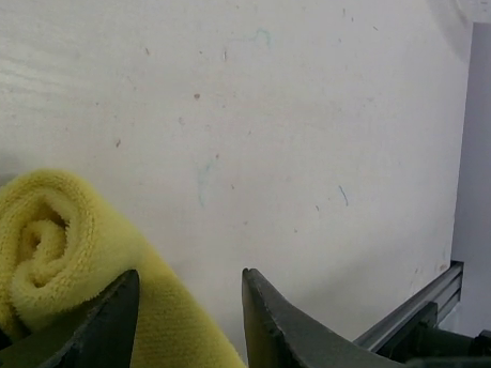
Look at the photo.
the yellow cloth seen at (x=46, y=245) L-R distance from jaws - 4.1 cm to the left
